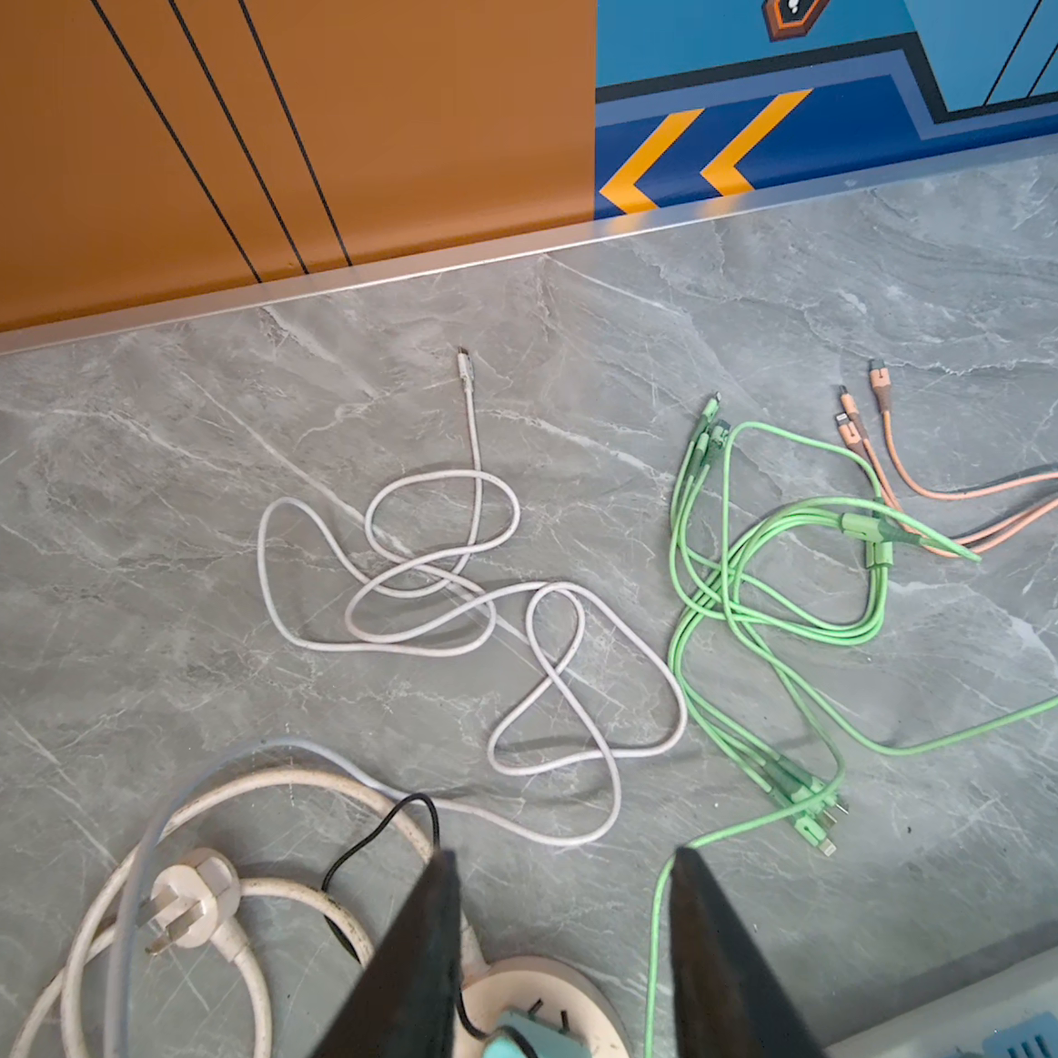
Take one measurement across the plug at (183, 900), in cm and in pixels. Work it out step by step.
True span ≈ 4.0 cm
Edges: (150, 899), (239, 904)
Span in pixels = √((239 - 150)² + (904 - 899)²) = 89 px
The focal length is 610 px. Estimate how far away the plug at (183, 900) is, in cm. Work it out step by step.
Distance = focal length × true span / span in pixels = 610 × 4.0 / 89 = 27.4 cm
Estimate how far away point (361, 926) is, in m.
0.300
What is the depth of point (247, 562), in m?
0.376
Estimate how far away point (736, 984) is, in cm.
6.7
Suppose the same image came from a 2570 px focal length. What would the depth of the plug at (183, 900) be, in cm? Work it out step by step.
Distance = focal length × true span / span in pixels = 2570 × 4.0 / 89 = 115.5 cm
